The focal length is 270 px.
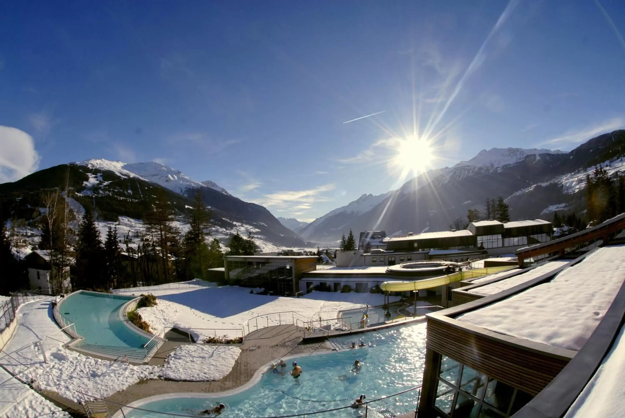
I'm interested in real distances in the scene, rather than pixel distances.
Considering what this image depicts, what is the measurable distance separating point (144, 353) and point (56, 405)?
5.14 metres

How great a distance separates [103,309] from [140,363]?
13.7 m

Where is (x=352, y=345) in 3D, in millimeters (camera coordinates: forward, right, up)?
(15977, 2362, -8154)

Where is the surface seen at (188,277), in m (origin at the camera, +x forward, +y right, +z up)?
(43.19, -19.93, -11.08)

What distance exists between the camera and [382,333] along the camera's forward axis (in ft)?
56.8

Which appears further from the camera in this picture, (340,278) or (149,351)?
(340,278)

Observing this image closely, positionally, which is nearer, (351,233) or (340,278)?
(340,278)

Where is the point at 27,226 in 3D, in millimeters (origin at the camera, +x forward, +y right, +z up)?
(76812, -81475, -4979)

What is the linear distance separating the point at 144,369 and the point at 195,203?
35.3 metres

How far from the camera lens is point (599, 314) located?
224 inches

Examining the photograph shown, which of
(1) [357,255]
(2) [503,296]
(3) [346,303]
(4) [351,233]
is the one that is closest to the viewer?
(2) [503,296]

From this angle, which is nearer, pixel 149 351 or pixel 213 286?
pixel 149 351

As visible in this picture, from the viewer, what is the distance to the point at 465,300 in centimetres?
1057

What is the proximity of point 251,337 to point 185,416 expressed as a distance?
9183 mm

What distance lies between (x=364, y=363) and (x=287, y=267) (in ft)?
59.2

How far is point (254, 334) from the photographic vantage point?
1834cm

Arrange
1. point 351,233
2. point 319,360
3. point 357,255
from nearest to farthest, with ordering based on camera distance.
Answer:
point 319,360 → point 357,255 → point 351,233

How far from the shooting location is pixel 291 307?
25266 mm

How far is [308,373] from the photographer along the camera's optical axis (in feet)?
44.4

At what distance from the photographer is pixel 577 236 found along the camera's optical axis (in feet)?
54.2

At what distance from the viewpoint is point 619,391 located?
231cm

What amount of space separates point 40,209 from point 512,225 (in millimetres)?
119386

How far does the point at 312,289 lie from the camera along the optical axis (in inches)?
1233
